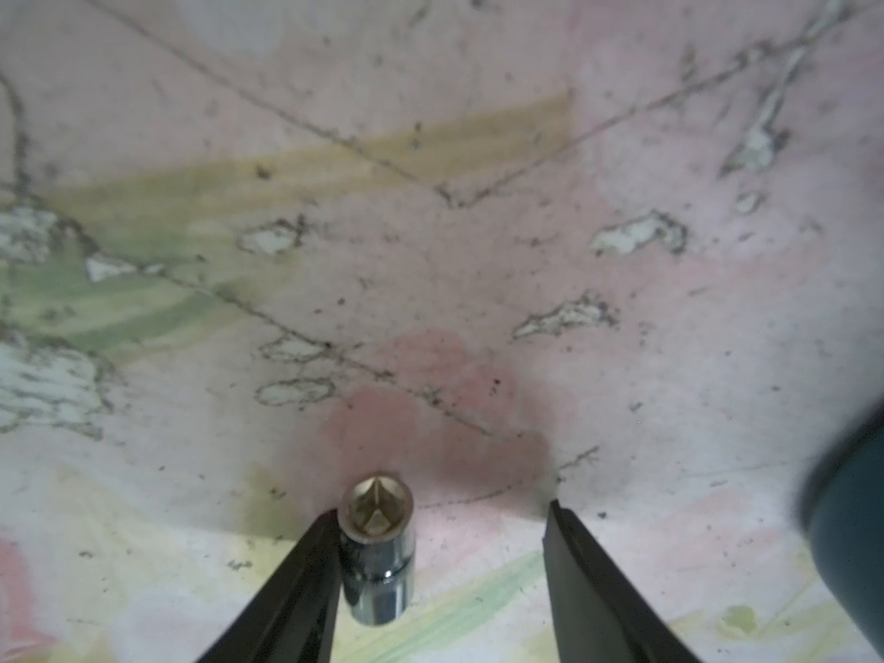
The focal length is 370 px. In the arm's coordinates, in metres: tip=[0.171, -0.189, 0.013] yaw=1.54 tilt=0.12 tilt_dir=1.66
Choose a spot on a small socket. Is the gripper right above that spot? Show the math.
Small socket: pixel (377, 542)
Going straight down, the gripper lands at: (444, 518)
Gap right in the image ≈ -0.016 m
Gap up in the image ≈ 0.011 m, ignoring height (the point only appears below the landing spot because of the viewpoint)
Image right, in the arm's axes = (cos(yaw), sin(yaw)) = (cos(1.54), sin(1.54)) = (0.031, 1.000)
Image up, in the arm's axes = (-sin(yaw), cos(yaw)) = (-1.000, 0.031)
Move = gap right · image right + gap up · image up = -0.016 · (0.031, 1.000) + 0.011 · (-1.000, 0.031) = (-0.011, -0.016) m
Target = tip + move = (0.171, -0.189) + (-0.011, -0.016) = (0.160, -0.205) m
Distance to move = √((-0.011)² + (-0.016)²) = 0.019 m
Lined up (within 0.02 m)? 0.019 < 0.02, so yes
